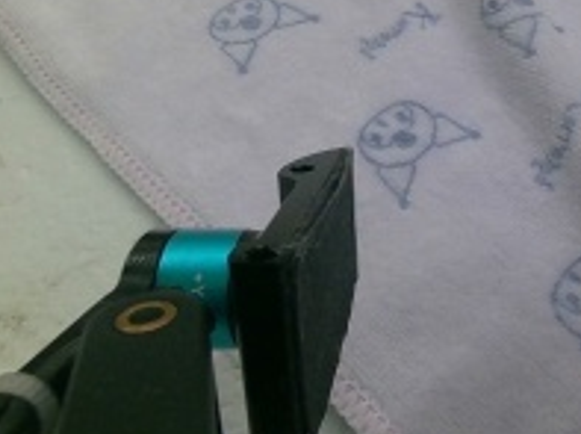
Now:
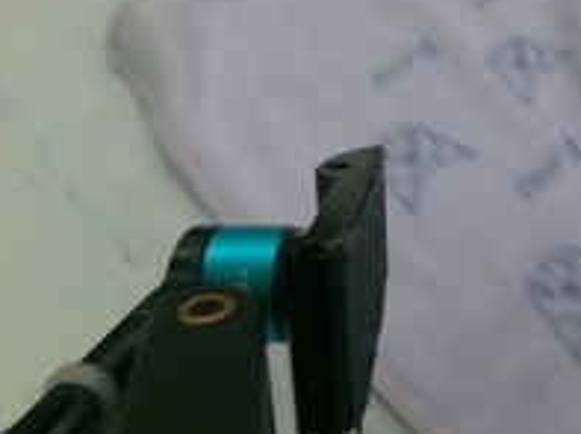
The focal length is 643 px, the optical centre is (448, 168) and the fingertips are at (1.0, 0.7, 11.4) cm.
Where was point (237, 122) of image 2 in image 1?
out of view
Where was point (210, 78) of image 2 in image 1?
out of view
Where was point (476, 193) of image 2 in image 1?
[314, 52]
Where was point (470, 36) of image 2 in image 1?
out of view
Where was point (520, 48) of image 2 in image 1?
out of view
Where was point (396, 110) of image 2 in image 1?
out of view
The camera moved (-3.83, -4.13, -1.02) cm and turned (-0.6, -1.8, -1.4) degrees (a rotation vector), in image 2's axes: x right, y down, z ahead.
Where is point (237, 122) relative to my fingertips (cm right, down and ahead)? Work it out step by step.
Same point in image 1: out of view, so can't triangulate
Estimated depth ≈ 20.0 cm
Right of the camera = (x − centre x) × depth ÷ focal length = (237 − 448) × 20.0 ÷ 643 = -6.6 cm
Down from the camera = (y − centre y) × depth ÷ focal length = (122 − 168) × 20.0 ÷ 643 = -1.4 cm
Offset = (right, down, depth) − fingertips = (-6.6, -1.4, 20.0) − (1.0, 0.7, 11.4) = (-7.6, -2.1, 8.6) cm
Would the fingertips close on that exact spot? no
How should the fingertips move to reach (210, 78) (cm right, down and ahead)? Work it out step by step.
Same point in image 1: out of view, so can't triangulate
Estimated depth ≈ 21.1 cm
Right of the camera = (x − centre x) × depth ÷ focal length = (210 − 448) × 21.1 ÷ 643 = -7.8 cm
Down from the camera = (y − centre y) × depth ÷ focal length = (78 − 168) × 21.1 ÷ 643 = -3.0 cm
Offset = (right, down, depth) − fingertips = (-7.8, -3.0, 21.1) − (1.0, 0.7, 11.4) = (-8.8, -3.7, 9.7) cm
Would the fingertips close on that exact spot? no
